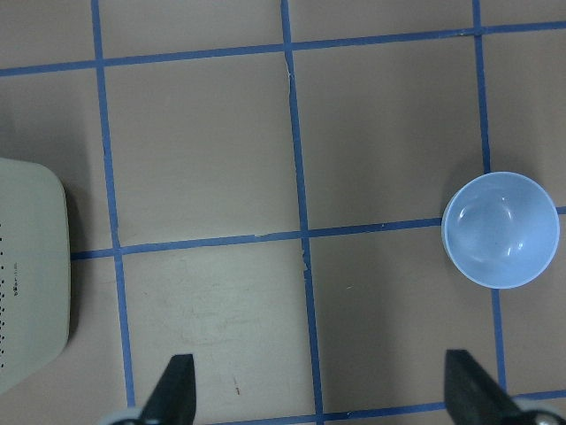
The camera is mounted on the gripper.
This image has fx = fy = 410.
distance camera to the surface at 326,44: 51.2 cm
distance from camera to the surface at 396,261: 51.9 cm
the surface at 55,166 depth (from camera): 51.0 cm
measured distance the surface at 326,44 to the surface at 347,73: 4.4 cm
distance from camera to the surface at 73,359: 51.6 cm
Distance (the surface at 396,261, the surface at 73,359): 42.5 cm
